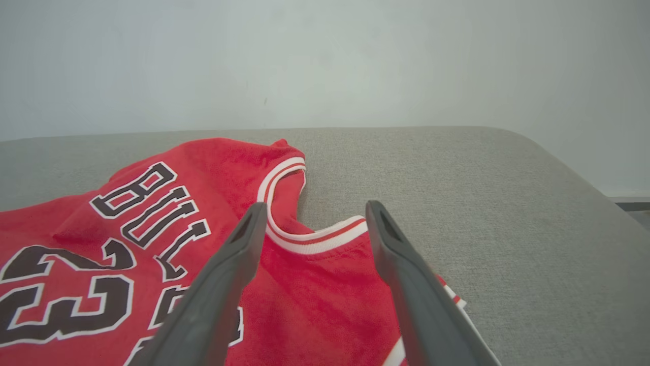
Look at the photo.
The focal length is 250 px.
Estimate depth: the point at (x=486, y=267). 19.4 centimeters
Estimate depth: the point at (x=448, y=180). 27.9 centimeters
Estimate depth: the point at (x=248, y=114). 54.9 centimeters
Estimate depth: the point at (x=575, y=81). 47.8 centimeters
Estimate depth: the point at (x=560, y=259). 20.0 centimeters
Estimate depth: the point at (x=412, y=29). 44.5 centimeters
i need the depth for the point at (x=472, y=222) 22.9 centimeters
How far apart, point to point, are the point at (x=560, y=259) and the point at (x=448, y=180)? 12.1 centimeters
